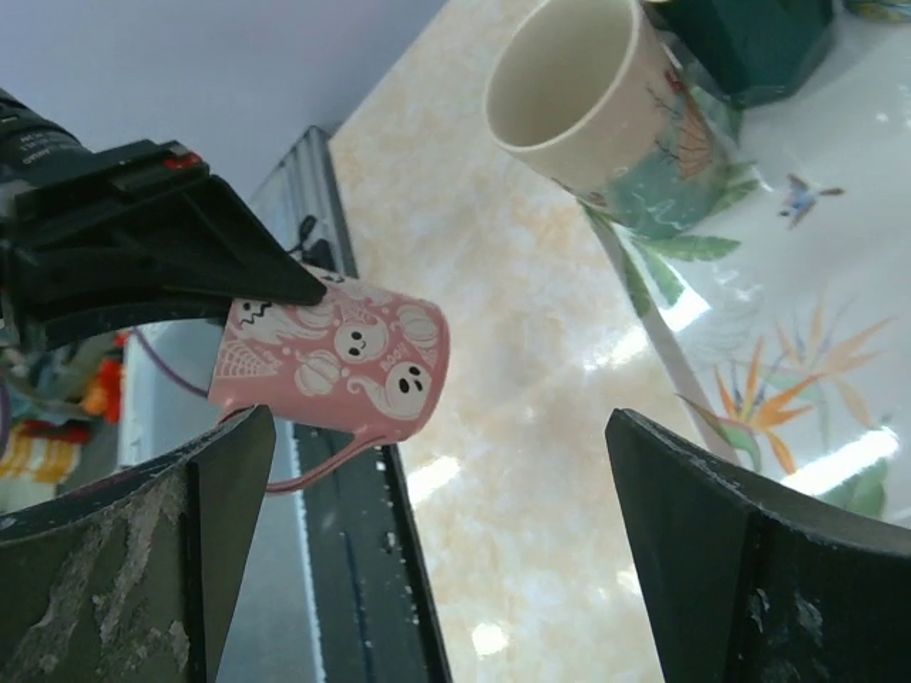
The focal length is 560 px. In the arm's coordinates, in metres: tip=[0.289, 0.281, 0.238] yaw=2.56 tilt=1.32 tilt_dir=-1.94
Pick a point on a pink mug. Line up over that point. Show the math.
Pink mug: pixel (352, 363)
Spot straight below the gripper: (696, 495)
Error right in the image ≈ -0.115 m
Error up in the image ≈ 0.060 m
Image right, in the arm's axes = (cos(yaw), sin(yaw)) = (cos(2.56), sin(2.56)) = (-0.836, 0.549)
Image up, in the arm's axes = (-sin(yaw), cos(yaw)) = (-0.549, -0.836)
Move = error right × image right + error up × image up = -0.115 × (-0.836, 0.549) + 0.060 × (-0.549, -0.836) = (0.063, -0.113) m
Target = tip + move = (0.289, 0.281) + (0.063, -0.113) = (0.352, 0.168) m
Distance to move = √(0.063² + (-0.113)²) = 0.129 m
Lined up before moving (within 0.02 m)? 0.129 ≥ 0.02, so no
